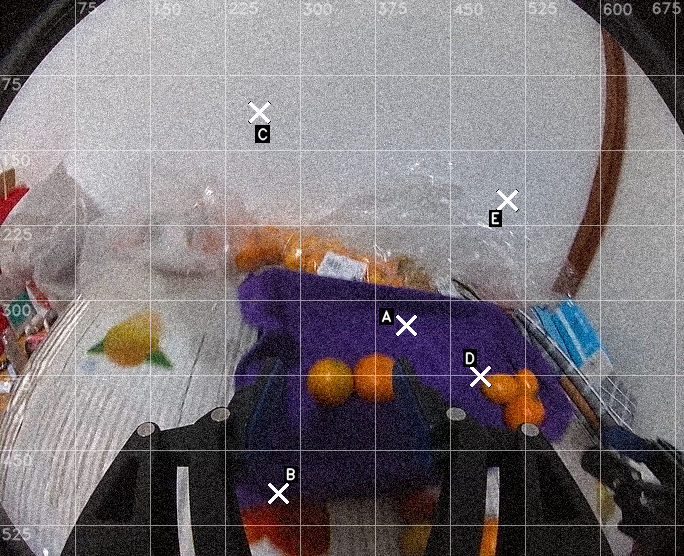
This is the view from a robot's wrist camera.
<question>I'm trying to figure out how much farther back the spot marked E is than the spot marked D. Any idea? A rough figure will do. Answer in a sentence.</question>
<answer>Subtracting the depth of the spot marked D from that of the spot marked E gives 17 centimeters.</answer>
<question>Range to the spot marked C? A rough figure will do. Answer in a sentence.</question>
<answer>The z-distance from the camera to the spot marked C is 30 centimeters.</answer>
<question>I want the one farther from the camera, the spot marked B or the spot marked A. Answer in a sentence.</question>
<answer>Between the spot marked B and the spot marked A, the one lying at greater depth is the spot marked A.</answer>
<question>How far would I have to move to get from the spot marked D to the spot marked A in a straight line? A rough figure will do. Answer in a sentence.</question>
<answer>A string stretched from the spot marked D to the spot marked A would measure 11 centimeters.</answer>
